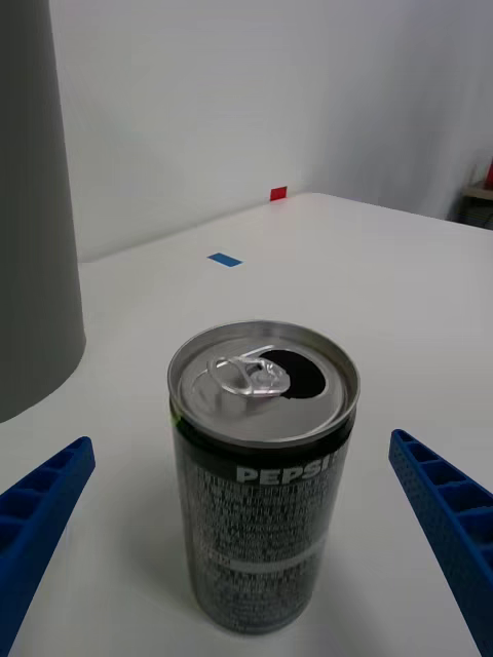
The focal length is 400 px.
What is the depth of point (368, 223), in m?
0.56
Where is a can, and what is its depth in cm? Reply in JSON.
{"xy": [262, 436], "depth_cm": 9.3}
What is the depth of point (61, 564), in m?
0.17
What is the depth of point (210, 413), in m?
0.10
